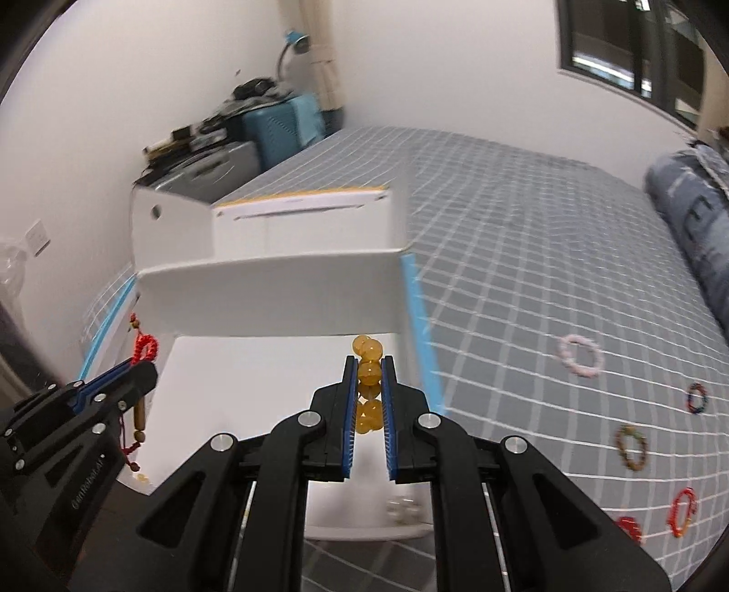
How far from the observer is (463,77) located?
821 millimetres

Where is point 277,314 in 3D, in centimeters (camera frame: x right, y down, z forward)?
(-11.0, 2.1, 31.3)

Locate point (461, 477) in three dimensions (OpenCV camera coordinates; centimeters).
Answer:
(2.0, 4.0, 5.1)

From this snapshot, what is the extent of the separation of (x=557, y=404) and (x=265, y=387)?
0.329 m

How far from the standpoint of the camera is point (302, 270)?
0.272 m

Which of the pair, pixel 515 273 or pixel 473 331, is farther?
pixel 515 273

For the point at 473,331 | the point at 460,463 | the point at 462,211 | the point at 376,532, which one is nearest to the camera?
the point at 460,463

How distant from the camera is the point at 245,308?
305mm

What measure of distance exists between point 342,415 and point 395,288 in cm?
21.8

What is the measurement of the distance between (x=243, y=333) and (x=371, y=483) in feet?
0.790

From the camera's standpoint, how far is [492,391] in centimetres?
27.1

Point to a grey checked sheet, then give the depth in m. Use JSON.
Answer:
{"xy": [524, 237], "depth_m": 0.523}

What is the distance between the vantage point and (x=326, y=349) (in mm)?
325

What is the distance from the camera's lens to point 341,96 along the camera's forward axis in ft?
3.456

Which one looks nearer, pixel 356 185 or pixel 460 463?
pixel 460 463

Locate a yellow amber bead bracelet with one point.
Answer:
(368, 371)

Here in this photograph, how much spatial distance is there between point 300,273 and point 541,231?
54.5 cm

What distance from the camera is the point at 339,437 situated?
70 millimetres

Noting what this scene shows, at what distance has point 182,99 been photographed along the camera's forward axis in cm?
68.7

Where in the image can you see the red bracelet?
[146,349]
